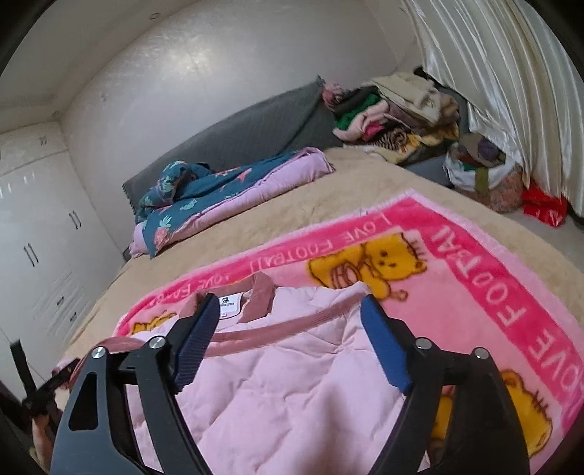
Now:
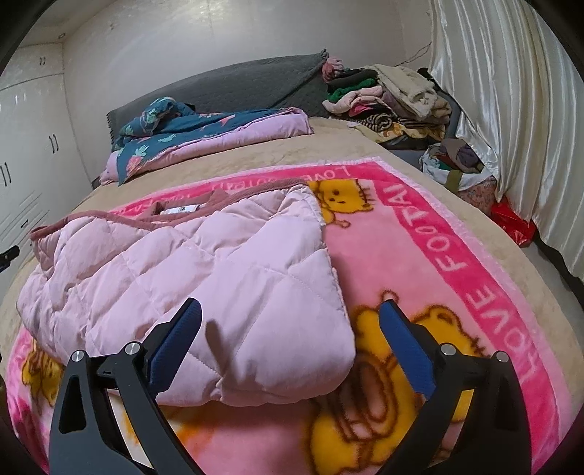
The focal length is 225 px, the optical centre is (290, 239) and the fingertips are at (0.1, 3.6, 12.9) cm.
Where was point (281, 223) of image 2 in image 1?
[351, 366]
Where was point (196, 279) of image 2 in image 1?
[279, 439]
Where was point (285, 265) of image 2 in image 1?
[370, 434]
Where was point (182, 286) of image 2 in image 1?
[267, 447]
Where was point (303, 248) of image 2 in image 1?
[384, 411]
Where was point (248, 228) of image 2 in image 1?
[316, 372]
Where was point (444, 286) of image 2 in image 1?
[507, 344]
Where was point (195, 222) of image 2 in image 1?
[250, 356]
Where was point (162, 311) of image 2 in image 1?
[253, 469]
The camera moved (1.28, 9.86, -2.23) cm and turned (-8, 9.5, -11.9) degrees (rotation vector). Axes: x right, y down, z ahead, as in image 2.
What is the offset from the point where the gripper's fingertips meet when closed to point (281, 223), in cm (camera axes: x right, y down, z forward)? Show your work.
Same point in image 1: (351, 366)
Lens distortion: too large to triangulate
Depth ≈ 18.8 cm
Right of the camera = (x − centre x) × depth / focal length = (281 − 290) × 18.8 / 225 = -0.8 cm
Down from the camera = (y − centre y) × depth / focal length = (223 − 239) × 18.8 / 225 = -1.3 cm
From the fingertips = (right, down, depth) − fingertips = (-0.8, -1.3, 18.8) − (0.1, 3.6, 12.9) = (-0.9, -4.9, 5.9) cm
Would the fingertips close on that exact spot? no
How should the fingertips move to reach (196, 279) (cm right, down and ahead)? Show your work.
Same point in image 1: (279, 439)
Lens distortion: too large to triangulate
Depth ≈ 16.1 cm
Right of the camera ≈ -7.3 cm
Down from the camera ≈ 3.1 cm
From the fingertips = (right, down, depth) − fingertips = (-7.3, 3.1, 16.1) − (0.1, 3.6, 12.9) = (-7.4, -0.5, 3.2) cm
Would the fingertips close on that exact spot? no
